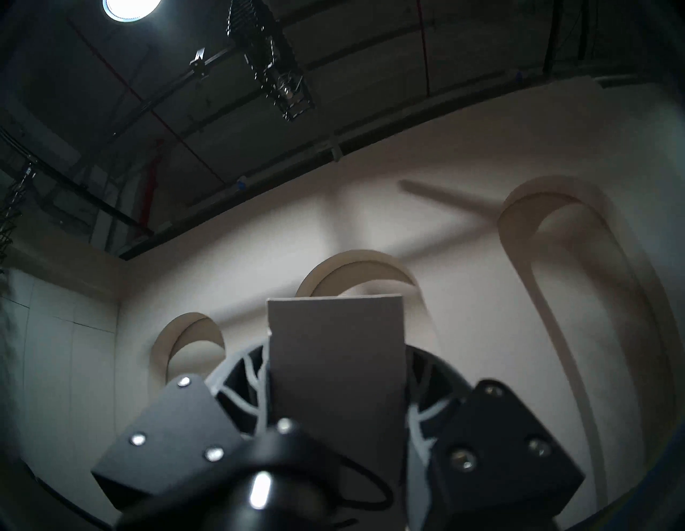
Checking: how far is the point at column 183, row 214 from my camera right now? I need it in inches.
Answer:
93.8 in
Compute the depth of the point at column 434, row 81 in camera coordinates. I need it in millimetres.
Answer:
3344 mm
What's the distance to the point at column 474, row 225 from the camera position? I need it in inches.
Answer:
56.9 in
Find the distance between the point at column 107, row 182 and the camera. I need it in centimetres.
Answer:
346.7 cm
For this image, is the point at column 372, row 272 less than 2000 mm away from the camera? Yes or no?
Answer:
Yes
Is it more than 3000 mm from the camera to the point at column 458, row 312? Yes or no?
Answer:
No
